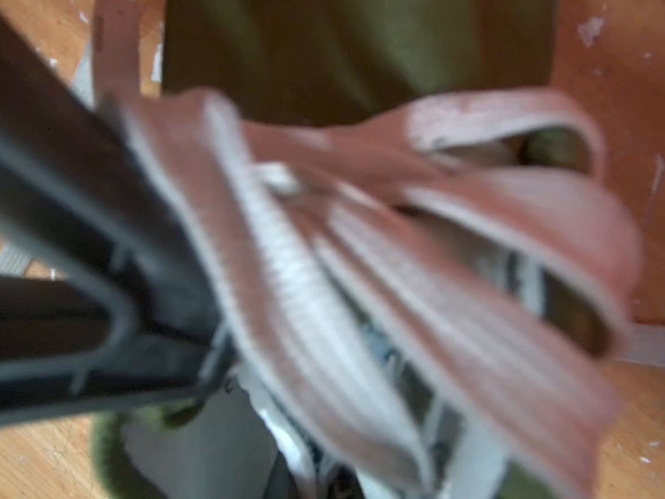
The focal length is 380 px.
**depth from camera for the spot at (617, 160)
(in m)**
Around 0.117 meters

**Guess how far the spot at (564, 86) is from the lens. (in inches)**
Around 4.5 inches

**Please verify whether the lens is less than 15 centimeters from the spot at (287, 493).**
Yes

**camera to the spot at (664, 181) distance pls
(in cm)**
Around 11.6 centimeters

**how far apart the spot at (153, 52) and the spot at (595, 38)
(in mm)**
Around 142 millimeters

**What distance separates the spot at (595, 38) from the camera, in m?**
Around 0.112 meters

